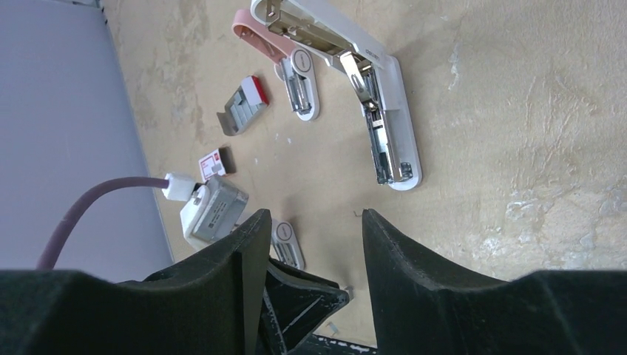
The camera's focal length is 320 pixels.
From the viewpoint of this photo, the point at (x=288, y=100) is 34.0 centimeters away.
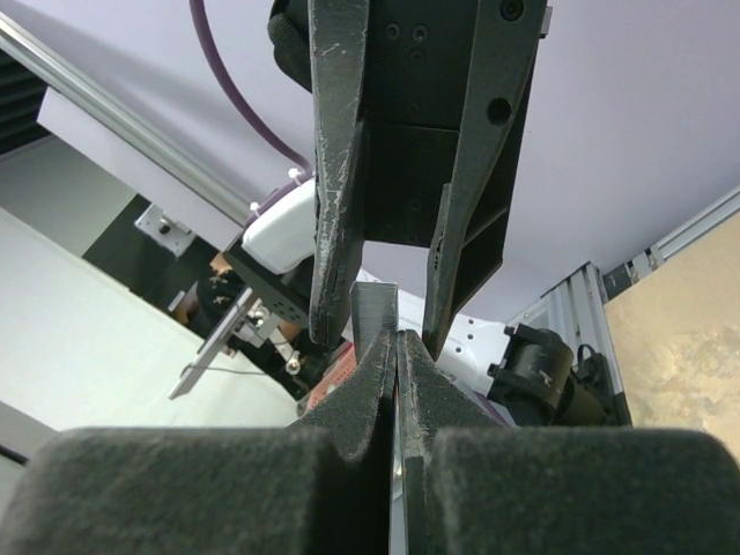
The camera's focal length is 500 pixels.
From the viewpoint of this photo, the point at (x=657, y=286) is 60.2 centimeters away.
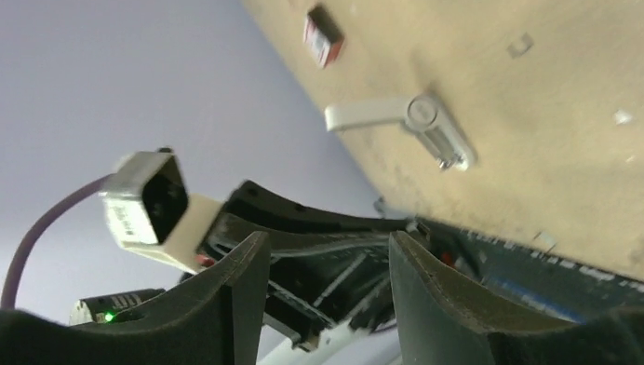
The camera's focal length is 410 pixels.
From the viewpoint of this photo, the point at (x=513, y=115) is 21.5 centimeters away.
